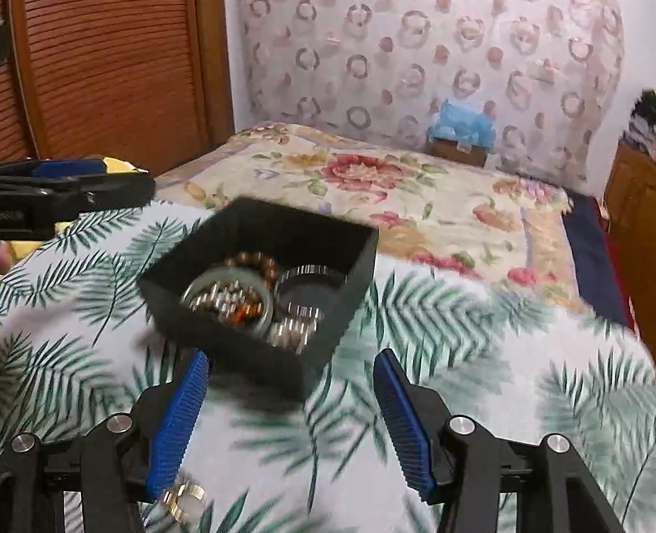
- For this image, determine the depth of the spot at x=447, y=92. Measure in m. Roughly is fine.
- Estimated at 1.72 m.
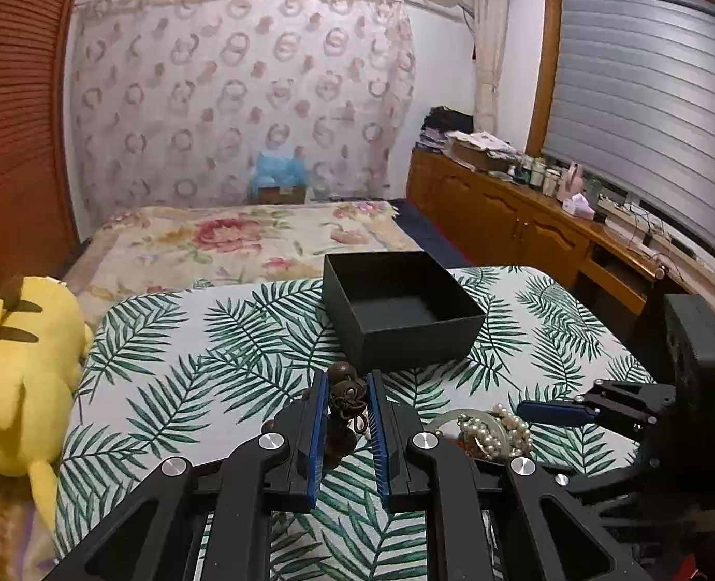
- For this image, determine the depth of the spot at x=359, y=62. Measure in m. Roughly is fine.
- Estimated at 1.73 m.
